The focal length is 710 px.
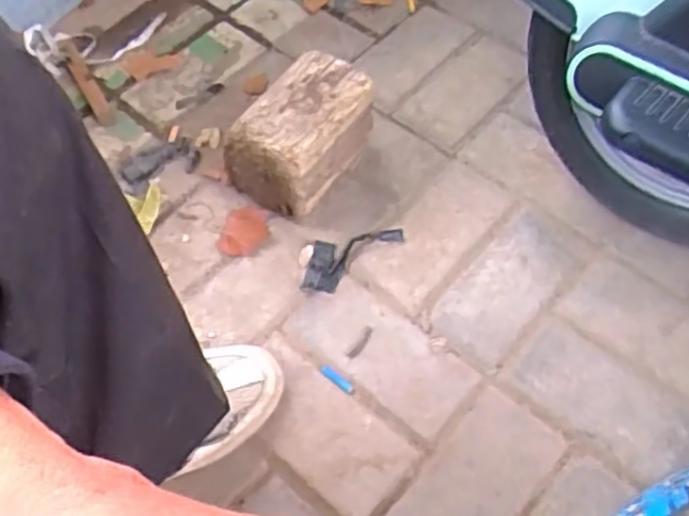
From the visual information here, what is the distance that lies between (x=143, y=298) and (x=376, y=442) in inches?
12.37

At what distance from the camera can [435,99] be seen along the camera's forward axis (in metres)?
0.930

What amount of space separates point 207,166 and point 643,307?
1.727 feet

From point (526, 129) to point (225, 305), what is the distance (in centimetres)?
43.6

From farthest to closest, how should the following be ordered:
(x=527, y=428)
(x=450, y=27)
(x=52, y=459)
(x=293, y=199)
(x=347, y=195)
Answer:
(x=450, y=27)
(x=347, y=195)
(x=293, y=199)
(x=527, y=428)
(x=52, y=459)

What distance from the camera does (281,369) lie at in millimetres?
703

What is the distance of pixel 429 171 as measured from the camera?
86.6 centimetres

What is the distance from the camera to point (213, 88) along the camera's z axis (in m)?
0.951

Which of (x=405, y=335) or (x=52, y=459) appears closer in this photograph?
(x=52, y=459)

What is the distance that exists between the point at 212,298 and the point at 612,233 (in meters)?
0.452

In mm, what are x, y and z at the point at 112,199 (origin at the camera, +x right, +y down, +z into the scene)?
(-132, -33, 404)

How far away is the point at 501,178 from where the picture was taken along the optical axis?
853mm

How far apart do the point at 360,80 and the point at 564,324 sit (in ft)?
1.106

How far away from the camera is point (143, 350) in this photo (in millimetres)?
478

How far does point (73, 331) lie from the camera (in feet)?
1.454

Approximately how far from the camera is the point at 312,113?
0.745 m

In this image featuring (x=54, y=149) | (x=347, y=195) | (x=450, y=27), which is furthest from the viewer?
(x=450, y=27)

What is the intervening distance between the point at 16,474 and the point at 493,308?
0.620 meters

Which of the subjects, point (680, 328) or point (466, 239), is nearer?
point (680, 328)

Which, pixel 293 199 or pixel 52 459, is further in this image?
pixel 293 199

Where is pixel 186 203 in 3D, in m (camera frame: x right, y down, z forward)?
(-0.187, -0.064, 0.842)

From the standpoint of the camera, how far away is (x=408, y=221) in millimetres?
819

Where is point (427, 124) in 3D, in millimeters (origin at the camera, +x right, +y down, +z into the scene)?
(107, -171, 913)
